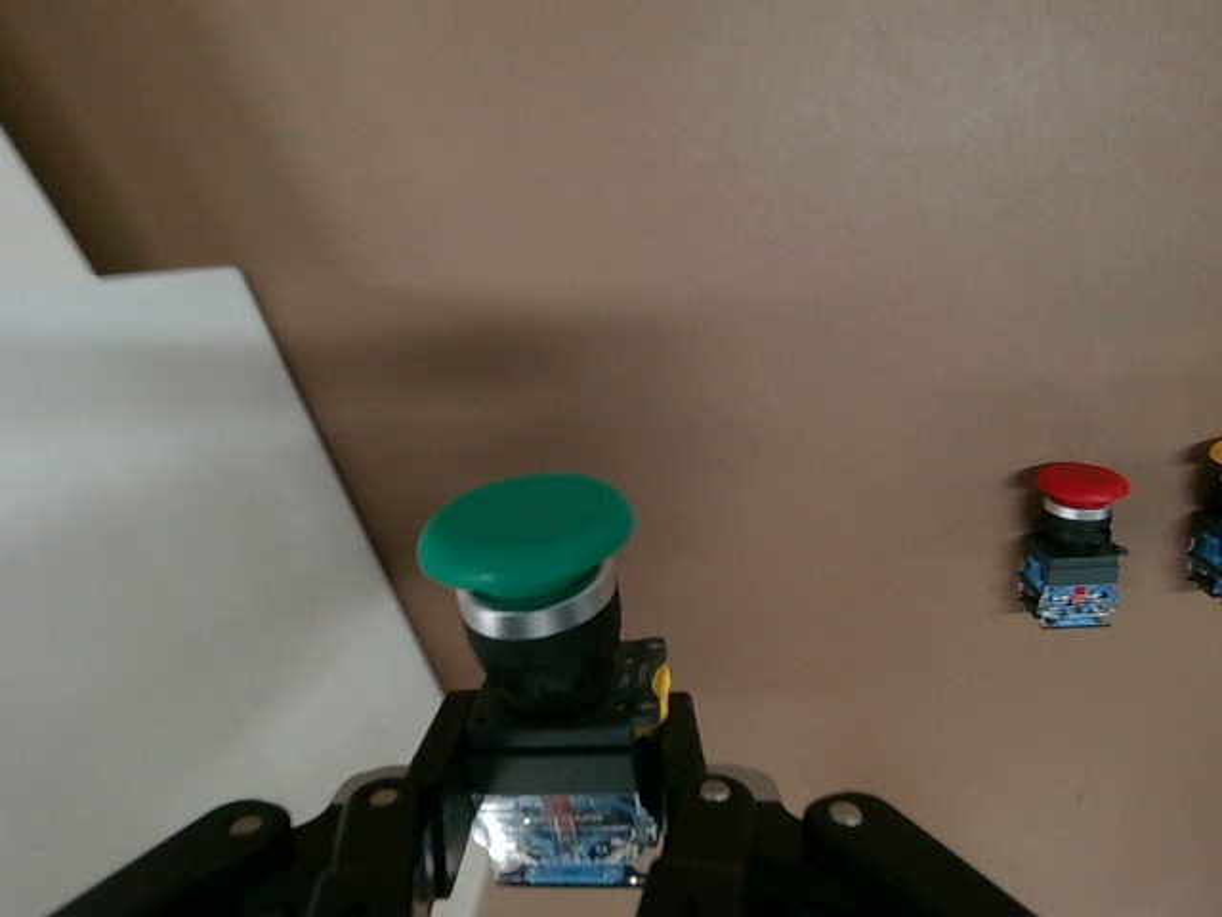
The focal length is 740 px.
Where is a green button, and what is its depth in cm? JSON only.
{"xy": [520, 543], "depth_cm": 12.2}
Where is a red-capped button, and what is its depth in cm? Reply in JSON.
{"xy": [1075, 486], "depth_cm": 33.9}
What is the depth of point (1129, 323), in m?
0.339
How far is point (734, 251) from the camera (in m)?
0.343
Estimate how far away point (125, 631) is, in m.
0.241
